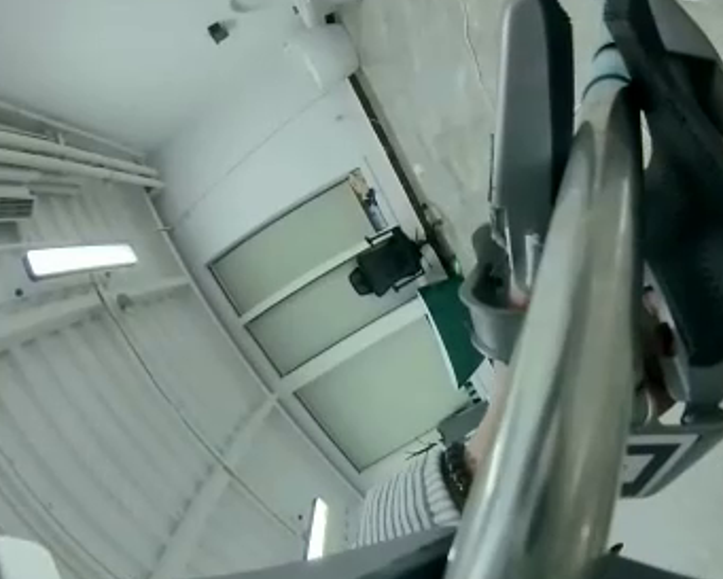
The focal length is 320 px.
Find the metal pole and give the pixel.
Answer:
[565, 359]

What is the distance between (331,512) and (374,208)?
3713mm

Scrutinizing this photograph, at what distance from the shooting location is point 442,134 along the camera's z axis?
6.844 feet

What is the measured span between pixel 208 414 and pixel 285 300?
1597 mm

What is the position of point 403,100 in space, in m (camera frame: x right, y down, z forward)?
(0.248, -1.511, 2.521)

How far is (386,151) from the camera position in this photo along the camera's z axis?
3.695 metres

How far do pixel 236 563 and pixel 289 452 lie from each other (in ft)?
5.335

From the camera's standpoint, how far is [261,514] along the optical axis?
2.687 meters

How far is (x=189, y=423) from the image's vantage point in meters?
2.708

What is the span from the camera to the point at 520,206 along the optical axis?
0.104 m

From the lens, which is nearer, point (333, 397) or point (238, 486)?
point (238, 486)

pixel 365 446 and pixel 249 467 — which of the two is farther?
pixel 365 446

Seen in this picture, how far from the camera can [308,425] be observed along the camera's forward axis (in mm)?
4205

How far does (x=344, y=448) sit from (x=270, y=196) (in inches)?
132.32

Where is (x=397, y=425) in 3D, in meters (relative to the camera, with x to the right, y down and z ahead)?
(0.420, 1.845, 4.176)

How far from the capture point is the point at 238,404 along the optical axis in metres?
3.606

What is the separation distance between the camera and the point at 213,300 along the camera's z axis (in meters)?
4.187

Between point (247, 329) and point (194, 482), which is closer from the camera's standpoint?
point (194, 482)
